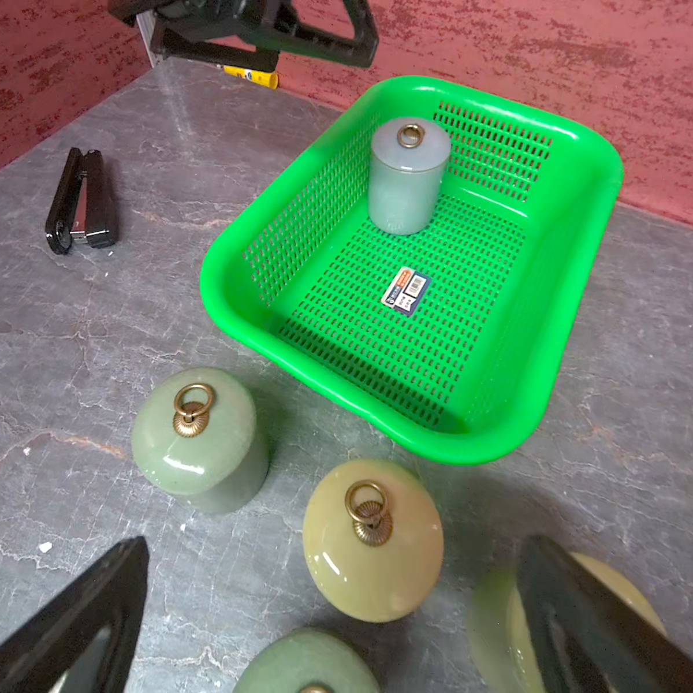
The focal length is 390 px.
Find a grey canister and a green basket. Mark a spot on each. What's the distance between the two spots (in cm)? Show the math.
Grey canister: at (412, 145), depth ≈ 37.6 cm
Green basket: at (446, 373), depth ≈ 36.1 cm
Difference in the image plane ≈ 20.6 cm
Depth difference = 37.6 - 36.1 = 1.5 cm
Total distance = √(difference in the image plane² + depth difference²) = √(20.6² + 1.5²) = 20.7 cm
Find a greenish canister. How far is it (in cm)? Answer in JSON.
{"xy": [200, 449], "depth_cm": 23.8}
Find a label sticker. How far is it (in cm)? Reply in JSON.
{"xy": [408, 287], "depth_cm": 41.1}
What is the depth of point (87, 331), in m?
0.391
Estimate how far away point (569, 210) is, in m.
0.394
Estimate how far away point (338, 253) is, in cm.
43.6
